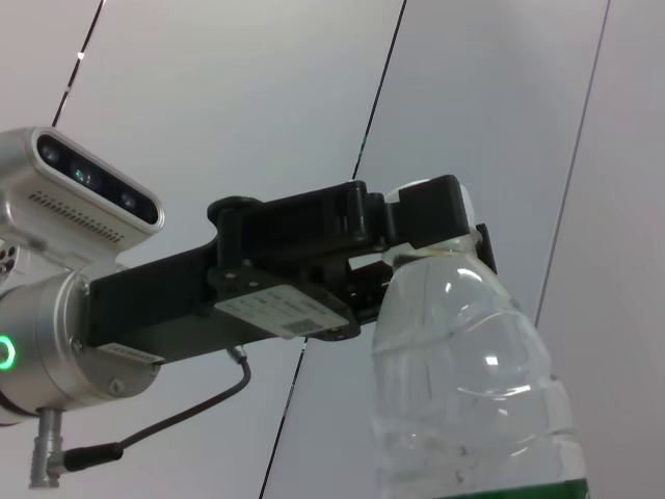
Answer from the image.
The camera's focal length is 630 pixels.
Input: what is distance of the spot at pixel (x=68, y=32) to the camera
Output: ~0.762 m
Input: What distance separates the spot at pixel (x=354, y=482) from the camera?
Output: ~0.720 m
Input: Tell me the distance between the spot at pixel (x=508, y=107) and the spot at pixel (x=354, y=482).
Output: ~0.462 m
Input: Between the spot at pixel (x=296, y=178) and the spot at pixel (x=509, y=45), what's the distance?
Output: ~0.335 m
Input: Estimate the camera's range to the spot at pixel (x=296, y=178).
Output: ~0.907 m
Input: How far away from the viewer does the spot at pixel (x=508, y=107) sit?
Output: ~0.721 m
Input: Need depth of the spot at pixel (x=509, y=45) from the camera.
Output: ~0.758 m
